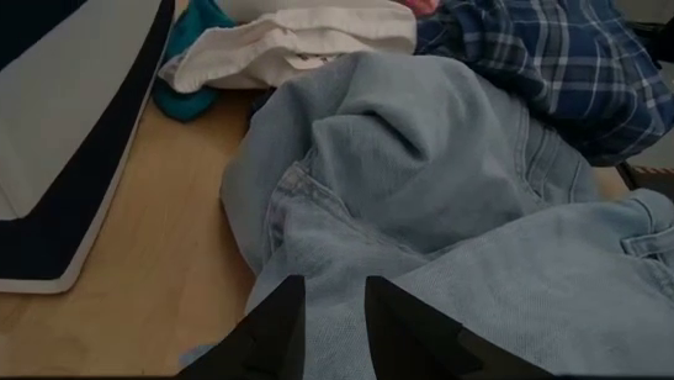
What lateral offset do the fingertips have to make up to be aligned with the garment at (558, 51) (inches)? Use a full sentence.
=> To line the gripper up with the garment at (558, 51), it needs to move 7.3in to the right.
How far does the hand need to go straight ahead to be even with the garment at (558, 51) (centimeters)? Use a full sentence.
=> Only counting the approach direction, the garment at (558, 51) is forward of the fingertip plane by 23.0cm.
